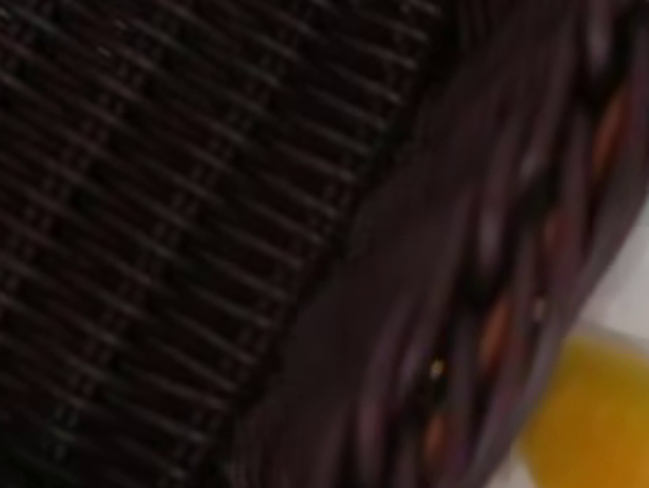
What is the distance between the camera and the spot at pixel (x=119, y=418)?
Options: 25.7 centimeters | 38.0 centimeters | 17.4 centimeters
25.7 centimeters
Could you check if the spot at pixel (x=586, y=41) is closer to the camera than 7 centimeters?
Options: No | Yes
No
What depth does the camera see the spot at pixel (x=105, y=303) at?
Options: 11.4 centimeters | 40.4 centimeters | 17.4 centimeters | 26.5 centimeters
26.5 centimeters
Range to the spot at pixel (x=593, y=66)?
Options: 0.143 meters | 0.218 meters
0.143 meters
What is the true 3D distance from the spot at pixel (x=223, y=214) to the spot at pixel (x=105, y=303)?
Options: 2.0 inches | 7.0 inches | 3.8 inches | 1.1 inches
1.1 inches
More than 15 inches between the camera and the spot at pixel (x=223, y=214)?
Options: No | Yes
No
